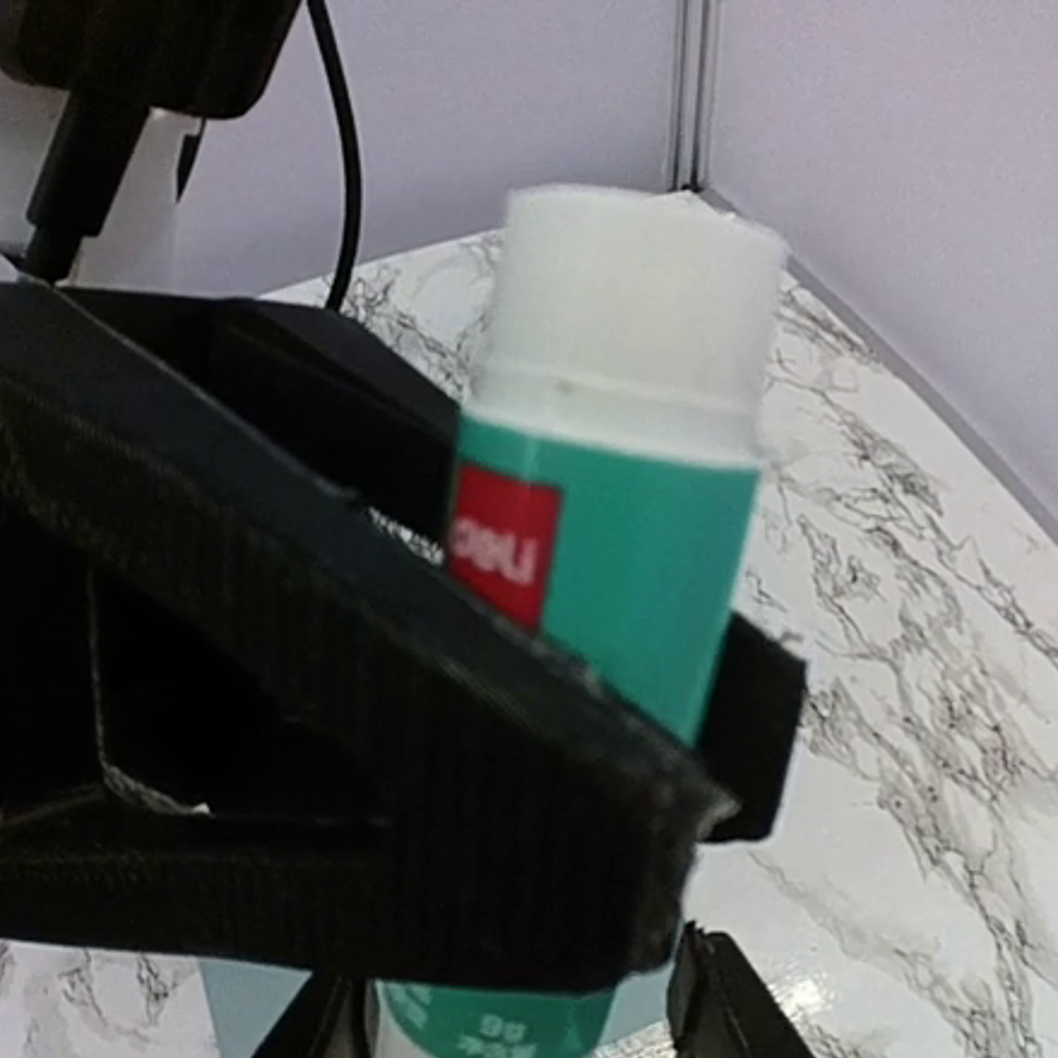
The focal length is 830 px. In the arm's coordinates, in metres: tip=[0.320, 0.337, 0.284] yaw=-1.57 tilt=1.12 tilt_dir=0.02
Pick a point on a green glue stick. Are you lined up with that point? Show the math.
Green glue stick: at (607, 450)
Going straight down, the gripper lands at: (503, 991)
Gap right in the image ~ 0.008 m
Gap up in the image ~ 0.015 m
Image right, in the arm's axes = (cos(yaw), sin(yaw)) = (cos(-1.57), sin(-1.57)) = (0.001, -1.000)
Image up, in the arm's axes = (-sin(yaw), cos(yaw)) = (1.000, 0.001)
Move = gap right * image right + gap up * image up = 0.008 * (0.001, -1.000) + 0.015 * (1.000, 0.001) = (0.015, -0.008) m
Target = tip + move = (0.320, 0.337) + (0.015, -0.008) = (0.335, 0.329) m
Distance to move = sqrt(0.015**2 + (-0.008)**2) = 0.017 m
Lined up (within 0.02 m)? 0.017 < 0.02, so yes
